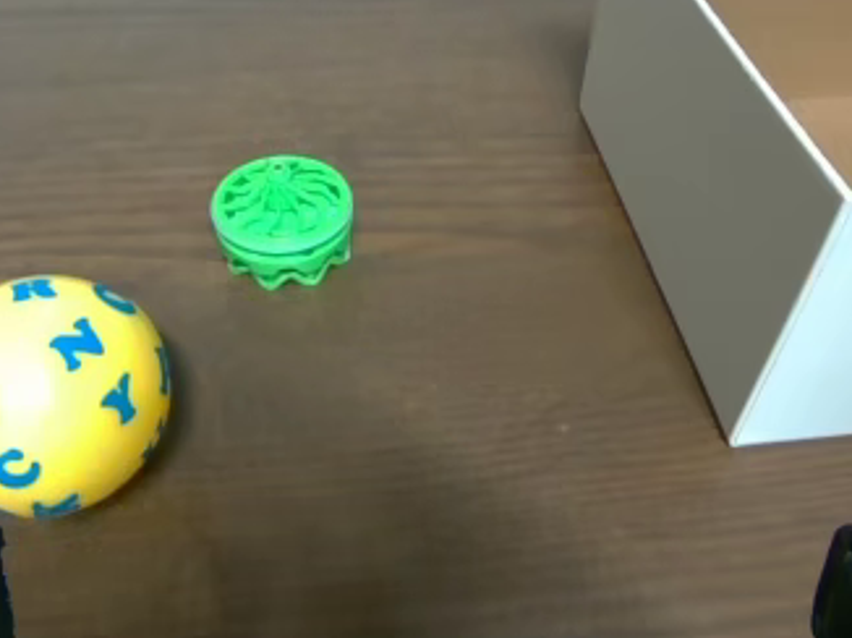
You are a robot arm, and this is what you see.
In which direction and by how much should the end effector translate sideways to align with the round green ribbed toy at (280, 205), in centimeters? 4 cm left.
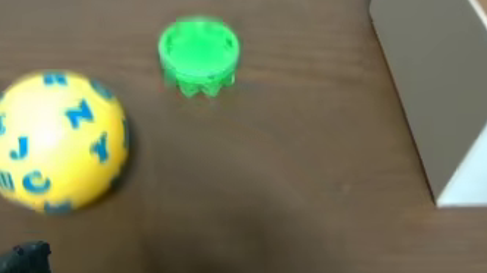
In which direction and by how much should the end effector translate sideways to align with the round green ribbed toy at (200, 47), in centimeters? 5 cm left.
